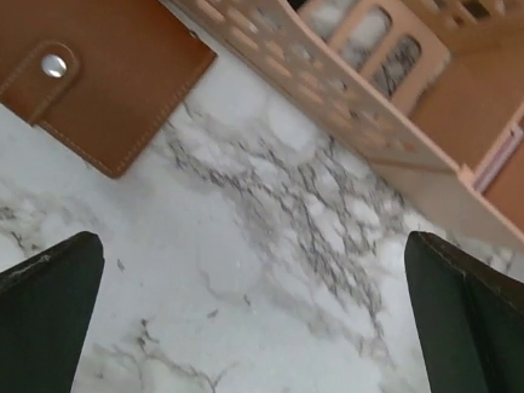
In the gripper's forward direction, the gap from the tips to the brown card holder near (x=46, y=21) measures twelve centimetres.
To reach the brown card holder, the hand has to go left.
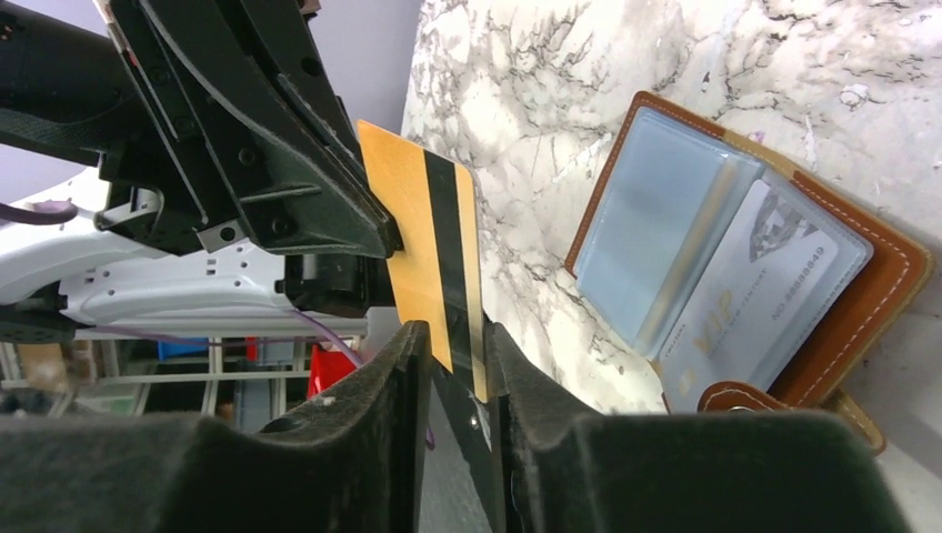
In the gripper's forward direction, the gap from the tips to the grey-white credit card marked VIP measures one centimetre.
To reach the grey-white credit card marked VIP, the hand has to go right.
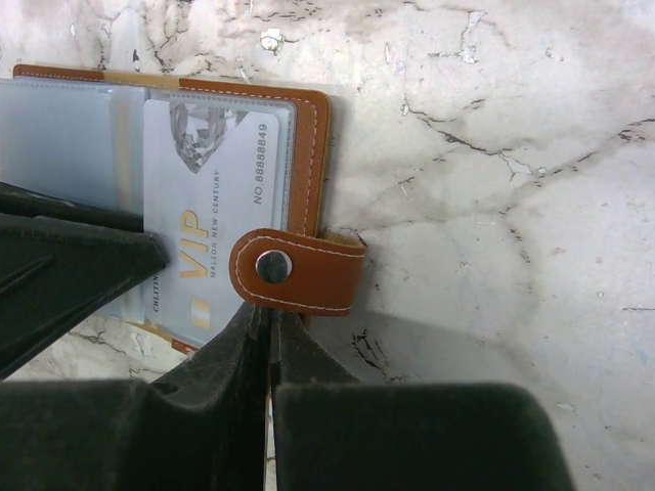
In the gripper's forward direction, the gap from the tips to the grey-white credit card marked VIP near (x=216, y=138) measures four centimetres.
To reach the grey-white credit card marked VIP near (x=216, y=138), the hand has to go left.
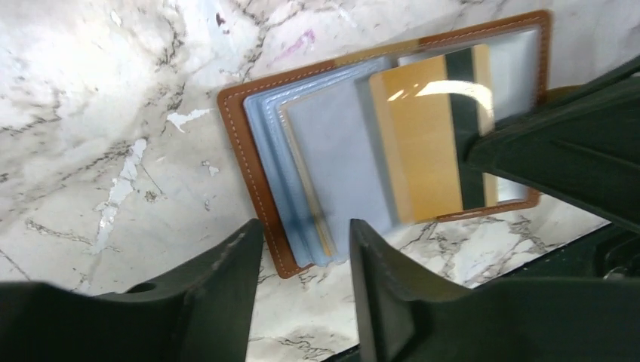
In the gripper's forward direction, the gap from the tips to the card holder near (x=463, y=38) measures seven centimetres.
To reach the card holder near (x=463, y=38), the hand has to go right.
